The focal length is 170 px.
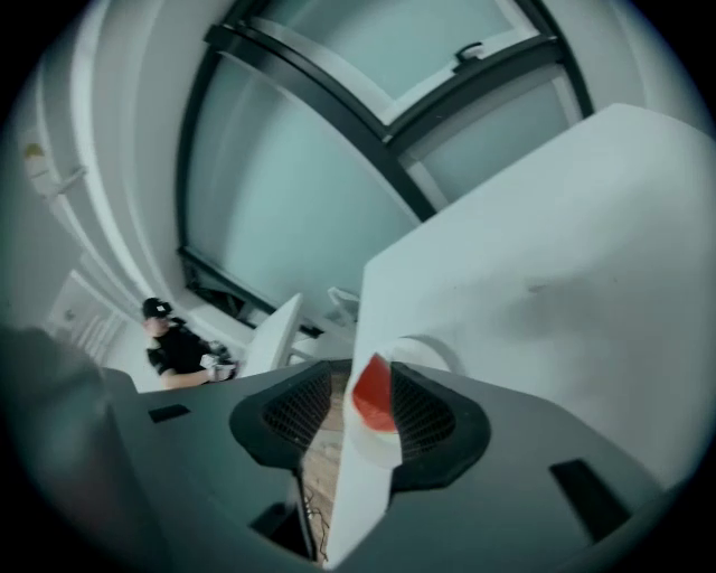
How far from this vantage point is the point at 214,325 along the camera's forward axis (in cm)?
182.7

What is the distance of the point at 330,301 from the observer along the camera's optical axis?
1408 millimetres

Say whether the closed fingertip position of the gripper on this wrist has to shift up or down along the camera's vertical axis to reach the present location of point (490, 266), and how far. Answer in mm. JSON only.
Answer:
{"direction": "up", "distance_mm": 72}

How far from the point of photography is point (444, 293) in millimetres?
208

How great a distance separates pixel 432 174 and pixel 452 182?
3.78 inches

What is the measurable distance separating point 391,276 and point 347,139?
509 mm

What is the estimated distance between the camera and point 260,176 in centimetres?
67.2

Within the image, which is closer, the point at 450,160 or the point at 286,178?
the point at 450,160

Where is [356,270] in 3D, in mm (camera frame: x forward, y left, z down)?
(1071, 25, -78)

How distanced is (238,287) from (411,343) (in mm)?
1760

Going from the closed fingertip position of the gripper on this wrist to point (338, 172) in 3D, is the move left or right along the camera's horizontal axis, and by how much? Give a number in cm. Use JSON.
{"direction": "left", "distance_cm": 8.5}

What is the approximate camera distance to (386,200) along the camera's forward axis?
704 millimetres

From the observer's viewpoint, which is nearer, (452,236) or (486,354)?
(486,354)

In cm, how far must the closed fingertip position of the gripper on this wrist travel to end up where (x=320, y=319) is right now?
72.9

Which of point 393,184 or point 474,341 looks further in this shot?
point 393,184

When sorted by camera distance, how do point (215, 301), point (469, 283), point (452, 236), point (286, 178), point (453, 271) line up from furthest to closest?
1. point (215, 301)
2. point (286, 178)
3. point (452, 236)
4. point (453, 271)
5. point (469, 283)

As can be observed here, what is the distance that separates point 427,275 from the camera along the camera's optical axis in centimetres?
24.7

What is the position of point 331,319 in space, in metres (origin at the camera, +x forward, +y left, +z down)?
(1.672, 0.288, 0.373)

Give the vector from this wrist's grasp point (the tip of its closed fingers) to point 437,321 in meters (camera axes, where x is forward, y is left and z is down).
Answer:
(0.087, -0.102, -0.005)

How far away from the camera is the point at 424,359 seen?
179 millimetres

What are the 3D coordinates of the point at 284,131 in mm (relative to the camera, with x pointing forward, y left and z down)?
(516, 305, -611)

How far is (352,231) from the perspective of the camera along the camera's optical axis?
853 mm

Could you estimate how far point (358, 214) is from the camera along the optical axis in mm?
777

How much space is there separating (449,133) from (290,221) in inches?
33.02

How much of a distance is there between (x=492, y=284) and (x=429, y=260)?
11.5cm

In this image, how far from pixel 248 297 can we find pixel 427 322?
175.2 cm

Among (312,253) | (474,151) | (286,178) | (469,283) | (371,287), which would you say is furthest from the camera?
(312,253)
